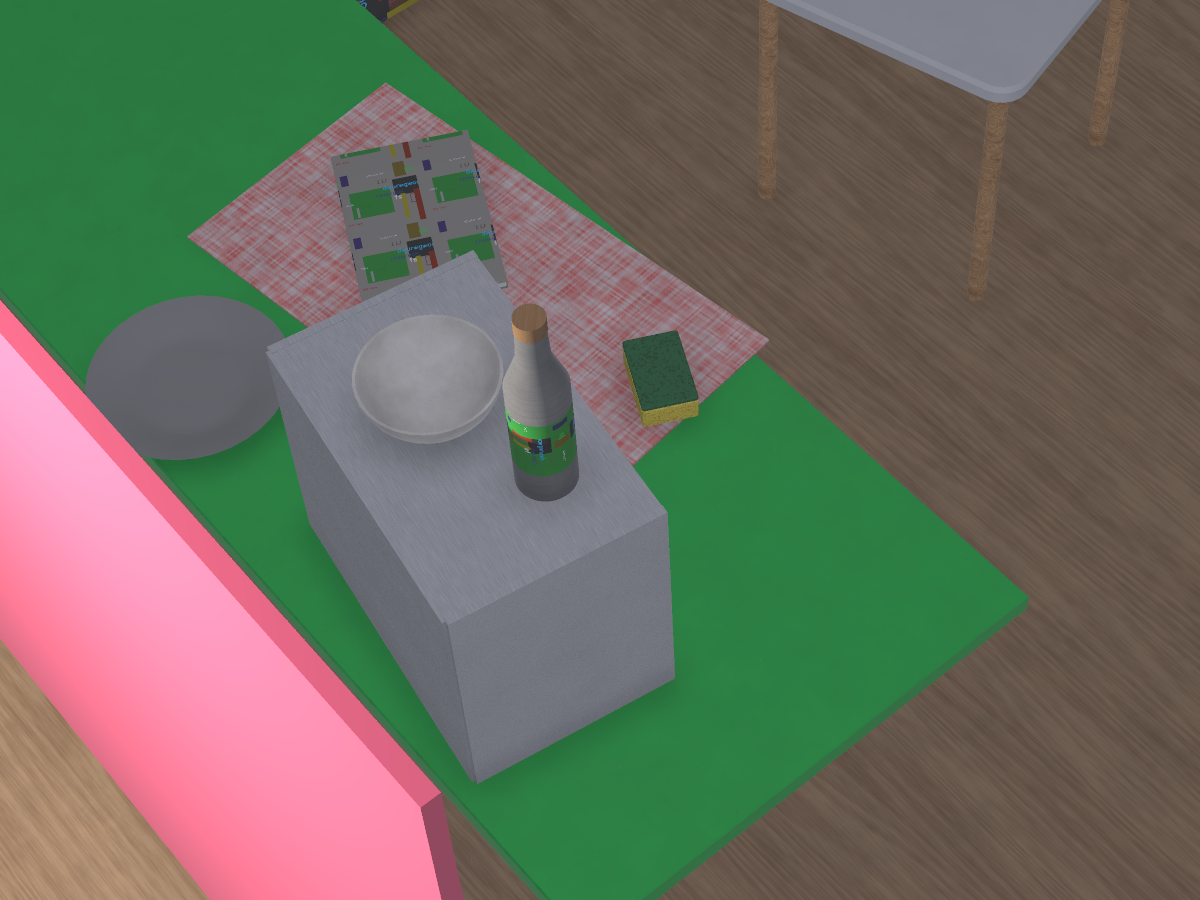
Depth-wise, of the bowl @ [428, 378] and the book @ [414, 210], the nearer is the bowl.
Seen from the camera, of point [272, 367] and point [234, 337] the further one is point [234, 337].
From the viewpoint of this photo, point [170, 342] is 2.76 m away.
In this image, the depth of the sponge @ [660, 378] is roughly 2.65 m.
